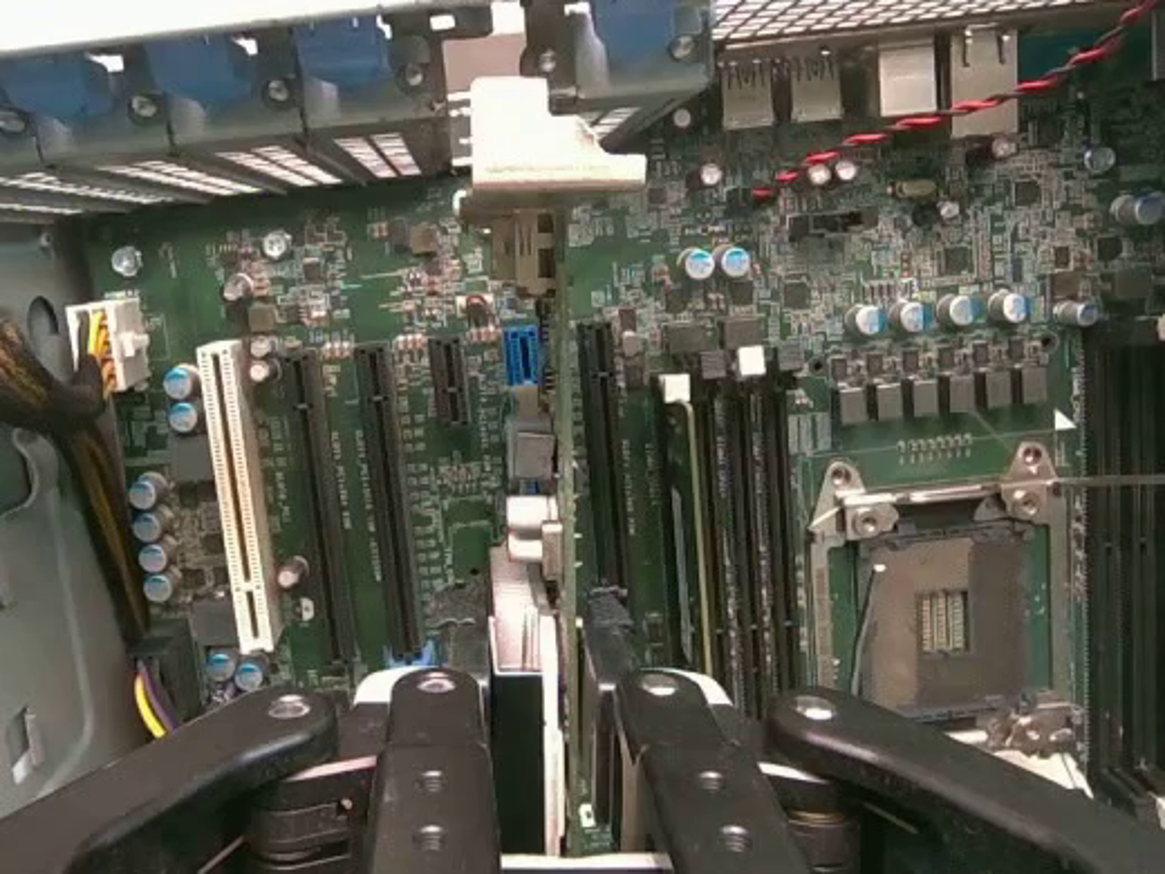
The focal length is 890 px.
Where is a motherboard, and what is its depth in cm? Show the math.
Location: (765, 422)
Edge pixels: (141, 545), (1094, 391)
Apparent span = √((1094 − 141)² + (545 − 391)²) = 965 px
Real span ≈ 27.5 cm
Depth = focal length × real span ÷ apparent span = 890 × 27.5 ÷ 965 = 25.4 cm
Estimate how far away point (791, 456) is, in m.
0.252
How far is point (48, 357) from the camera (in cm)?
22.9
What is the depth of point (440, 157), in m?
0.197
